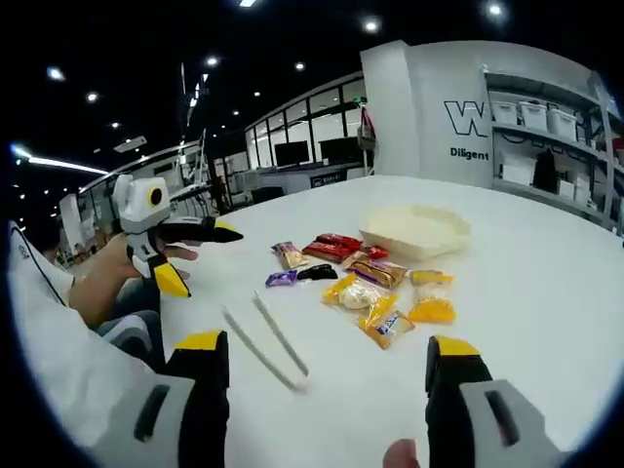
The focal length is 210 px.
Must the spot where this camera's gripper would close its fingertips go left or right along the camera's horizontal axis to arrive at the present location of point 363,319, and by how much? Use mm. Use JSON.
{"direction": "right", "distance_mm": 28}

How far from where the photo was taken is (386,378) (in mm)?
132

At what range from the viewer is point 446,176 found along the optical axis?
2.168 meters

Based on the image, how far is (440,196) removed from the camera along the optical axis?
24.26 inches

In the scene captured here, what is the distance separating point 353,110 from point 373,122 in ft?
3.333

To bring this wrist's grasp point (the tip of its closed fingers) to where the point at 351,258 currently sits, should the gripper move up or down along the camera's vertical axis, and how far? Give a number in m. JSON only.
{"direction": "up", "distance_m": 0.035}

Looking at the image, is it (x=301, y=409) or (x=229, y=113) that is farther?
(x=229, y=113)

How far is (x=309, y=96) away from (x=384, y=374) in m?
4.568

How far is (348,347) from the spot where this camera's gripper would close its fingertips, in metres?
0.055

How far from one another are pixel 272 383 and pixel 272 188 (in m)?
2.651

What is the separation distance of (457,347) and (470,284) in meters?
0.181

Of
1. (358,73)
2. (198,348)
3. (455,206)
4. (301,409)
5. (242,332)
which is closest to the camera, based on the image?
(198,348)

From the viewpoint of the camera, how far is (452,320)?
165 millimetres

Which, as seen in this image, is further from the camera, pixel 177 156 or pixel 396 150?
pixel 177 156

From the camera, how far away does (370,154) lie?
8.457 ft

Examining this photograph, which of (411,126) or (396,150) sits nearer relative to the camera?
(411,126)

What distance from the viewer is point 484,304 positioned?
0.574 ft

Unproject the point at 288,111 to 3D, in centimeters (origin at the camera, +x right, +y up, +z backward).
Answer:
(-81.4, 307.7, -397.1)

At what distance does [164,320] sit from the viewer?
208 mm

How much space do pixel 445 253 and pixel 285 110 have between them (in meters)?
5.013

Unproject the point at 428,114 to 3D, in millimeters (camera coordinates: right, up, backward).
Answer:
(1315, 1635, -1945)

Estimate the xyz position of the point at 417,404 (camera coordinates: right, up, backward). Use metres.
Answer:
(0.069, -0.116, -0.104)

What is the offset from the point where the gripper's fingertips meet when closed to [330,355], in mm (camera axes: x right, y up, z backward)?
(-5, -42, -34)

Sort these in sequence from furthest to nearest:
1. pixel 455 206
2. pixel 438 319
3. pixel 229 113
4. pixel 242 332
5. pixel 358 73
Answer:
1. pixel 229 113
2. pixel 358 73
3. pixel 455 206
4. pixel 242 332
5. pixel 438 319

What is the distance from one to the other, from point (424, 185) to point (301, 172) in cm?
167.4

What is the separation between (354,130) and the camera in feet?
10.498

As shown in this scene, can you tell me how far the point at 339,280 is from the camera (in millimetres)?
264
